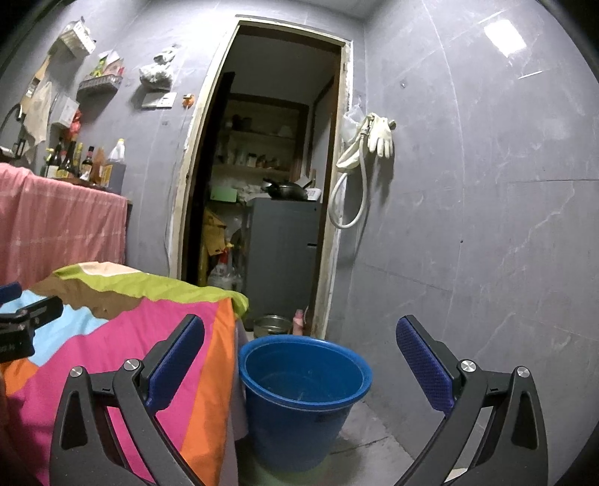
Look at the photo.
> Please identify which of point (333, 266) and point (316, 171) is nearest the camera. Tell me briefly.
Point (333, 266) is the nearer one.
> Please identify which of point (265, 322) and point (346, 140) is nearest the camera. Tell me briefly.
Point (346, 140) is the nearer one.
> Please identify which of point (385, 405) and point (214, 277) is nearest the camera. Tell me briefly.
Point (385, 405) is the nearer one.
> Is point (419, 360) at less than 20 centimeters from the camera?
Yes
